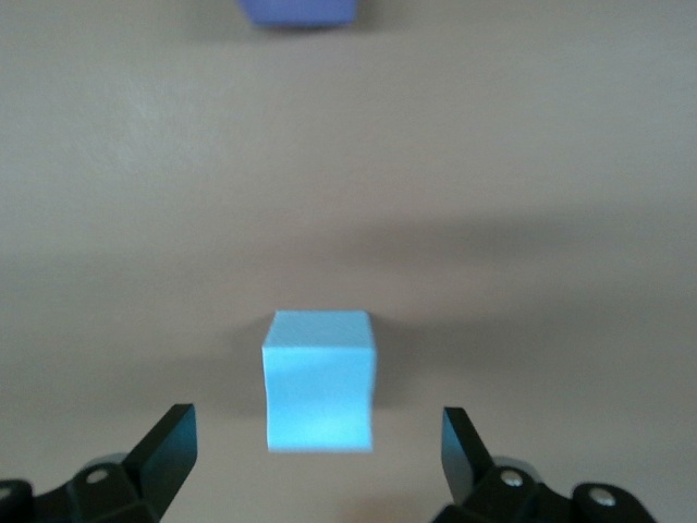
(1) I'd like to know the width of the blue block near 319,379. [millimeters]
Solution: approx. 57 millimeters
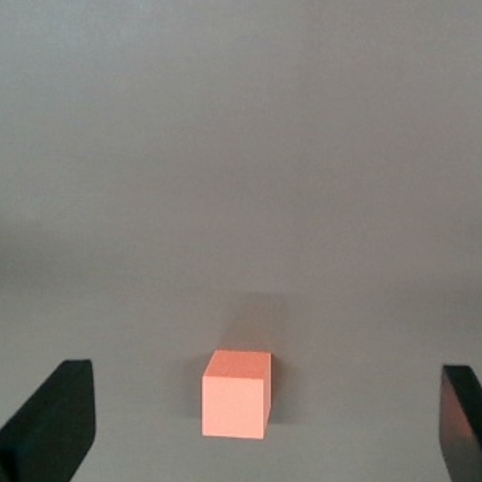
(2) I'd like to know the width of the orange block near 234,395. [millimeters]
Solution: approx. 69 millimeters
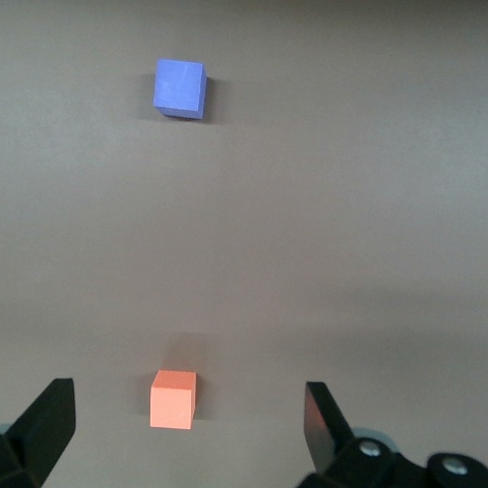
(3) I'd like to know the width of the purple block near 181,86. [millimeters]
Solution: approx. 70 millimeters
